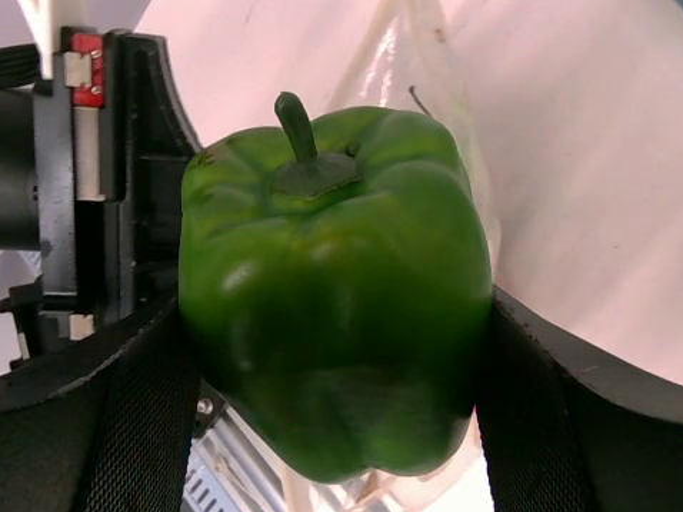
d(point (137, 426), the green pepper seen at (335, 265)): 4.5 cm
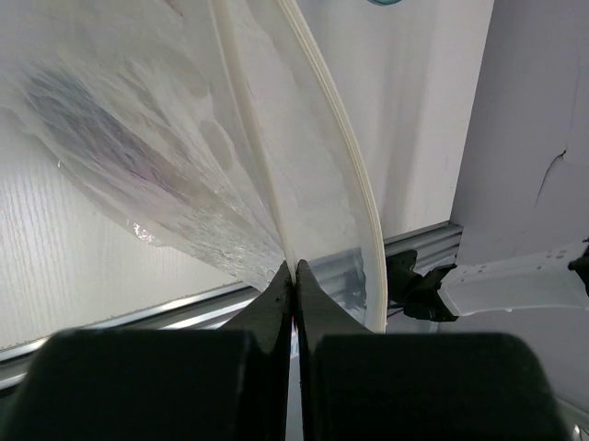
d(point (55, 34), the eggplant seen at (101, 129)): 7.2 cm
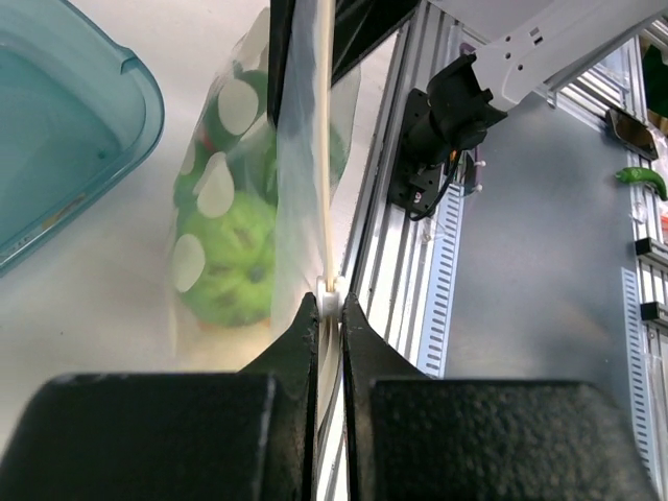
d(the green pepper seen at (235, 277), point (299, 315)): 10.3 cm
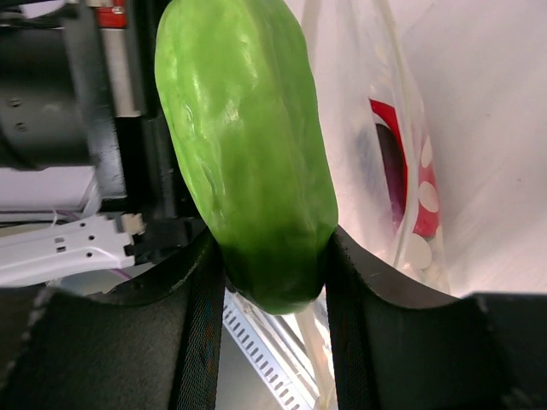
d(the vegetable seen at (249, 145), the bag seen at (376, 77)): 34.0 cm
